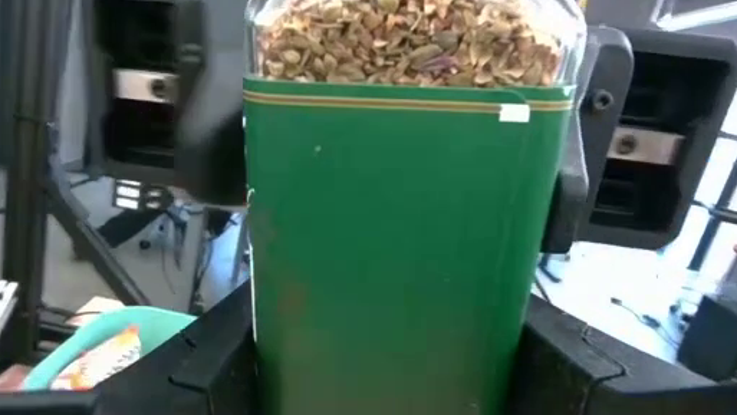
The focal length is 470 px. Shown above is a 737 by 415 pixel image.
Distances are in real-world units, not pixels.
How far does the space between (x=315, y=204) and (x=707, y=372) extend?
369.0 centimetres

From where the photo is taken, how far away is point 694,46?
0.134 meters

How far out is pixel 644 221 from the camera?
0.154 meters

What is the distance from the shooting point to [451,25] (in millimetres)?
62

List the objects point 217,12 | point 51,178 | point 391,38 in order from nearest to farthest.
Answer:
point 391,38 < point 217,12 < point 51,178

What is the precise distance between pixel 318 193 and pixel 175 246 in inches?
67.47

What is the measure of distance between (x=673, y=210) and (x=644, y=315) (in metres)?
4.161

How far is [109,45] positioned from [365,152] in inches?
4.70

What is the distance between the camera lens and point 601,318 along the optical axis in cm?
352.7

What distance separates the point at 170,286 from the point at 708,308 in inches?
126.56

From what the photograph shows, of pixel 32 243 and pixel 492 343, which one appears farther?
pixel 32 243

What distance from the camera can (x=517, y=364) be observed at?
0.085 meters

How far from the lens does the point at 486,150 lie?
0.067 metres

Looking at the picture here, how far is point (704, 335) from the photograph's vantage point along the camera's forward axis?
304.1 cm

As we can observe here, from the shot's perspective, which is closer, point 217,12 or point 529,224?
point 529,224

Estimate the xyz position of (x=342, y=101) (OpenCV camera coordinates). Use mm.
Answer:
(-4, -14, 64)

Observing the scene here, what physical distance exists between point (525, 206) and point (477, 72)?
0.020 metres

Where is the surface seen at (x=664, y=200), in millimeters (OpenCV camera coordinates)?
(90, -2, 149)

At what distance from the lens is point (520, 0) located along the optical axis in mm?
62

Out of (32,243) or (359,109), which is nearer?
(359,109)

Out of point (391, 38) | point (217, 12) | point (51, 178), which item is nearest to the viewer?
point (391, 38)

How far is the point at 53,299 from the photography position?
1.862 feet

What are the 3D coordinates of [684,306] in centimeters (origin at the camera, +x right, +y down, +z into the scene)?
(238.5, 75.3, 369.0)
